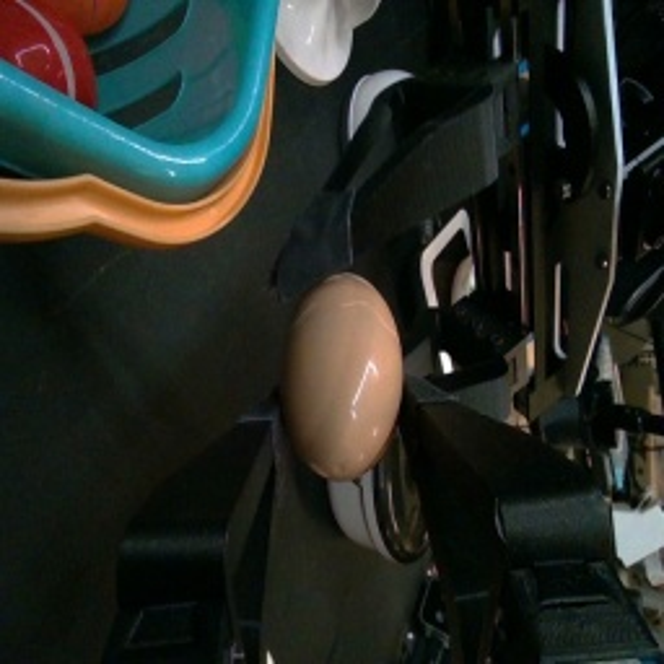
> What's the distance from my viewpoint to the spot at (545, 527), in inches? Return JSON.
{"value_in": 2.8}
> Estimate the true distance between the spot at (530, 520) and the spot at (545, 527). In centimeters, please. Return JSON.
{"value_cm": 0.3}
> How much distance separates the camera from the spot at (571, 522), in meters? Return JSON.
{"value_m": 0.072}
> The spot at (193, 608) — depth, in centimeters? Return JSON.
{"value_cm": 6.9}
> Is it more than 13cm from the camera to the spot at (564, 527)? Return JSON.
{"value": false}
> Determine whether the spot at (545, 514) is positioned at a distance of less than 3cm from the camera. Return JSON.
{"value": false}
